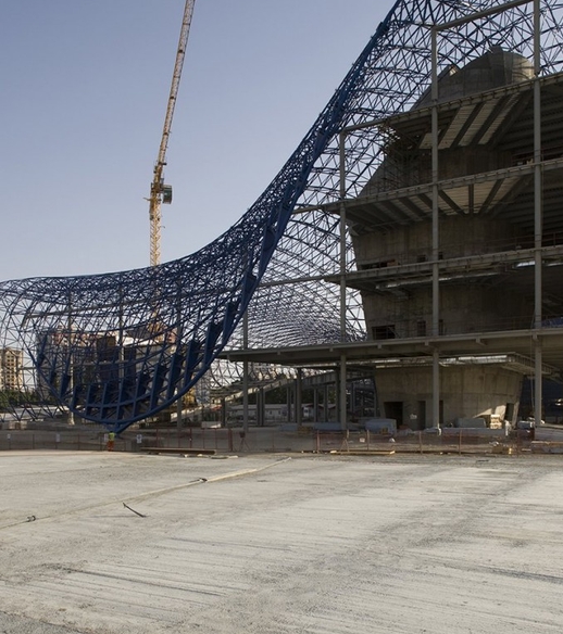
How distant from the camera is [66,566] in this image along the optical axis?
34.6ft

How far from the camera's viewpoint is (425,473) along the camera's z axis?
22705mm

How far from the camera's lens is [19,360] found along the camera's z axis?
219 ft

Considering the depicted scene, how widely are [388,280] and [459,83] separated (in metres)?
13.9

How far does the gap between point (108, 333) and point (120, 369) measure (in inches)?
192

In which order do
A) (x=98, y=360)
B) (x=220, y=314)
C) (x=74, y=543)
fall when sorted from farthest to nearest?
(x=98, y=360) → (x=220, y=314) → (x=74, y=543)

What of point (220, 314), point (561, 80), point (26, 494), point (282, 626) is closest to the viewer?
point (282, 626)

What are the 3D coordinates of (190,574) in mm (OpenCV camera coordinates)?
(-1256, 3589, 9958)

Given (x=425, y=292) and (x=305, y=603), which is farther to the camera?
(x=425, y=292)

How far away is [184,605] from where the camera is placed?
335 inches

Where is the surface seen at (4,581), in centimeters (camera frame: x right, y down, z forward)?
(-375, 359, 982)

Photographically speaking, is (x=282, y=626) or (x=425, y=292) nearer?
(x=282, y=626)

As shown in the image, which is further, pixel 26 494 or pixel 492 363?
pixel 492 363

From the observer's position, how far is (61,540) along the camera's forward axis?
12.5 m

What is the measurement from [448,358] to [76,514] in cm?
3425

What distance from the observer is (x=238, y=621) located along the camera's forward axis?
7.92 metres

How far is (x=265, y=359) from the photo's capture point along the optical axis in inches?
1986

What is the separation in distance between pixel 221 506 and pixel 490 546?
6782 millimetres

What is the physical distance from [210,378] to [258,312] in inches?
430

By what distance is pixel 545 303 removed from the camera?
53772 millimetres

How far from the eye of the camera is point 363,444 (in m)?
34.3

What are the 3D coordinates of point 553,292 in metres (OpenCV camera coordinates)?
(21.27, -1.91, 53.96)

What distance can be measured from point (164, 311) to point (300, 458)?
25404 millimetres
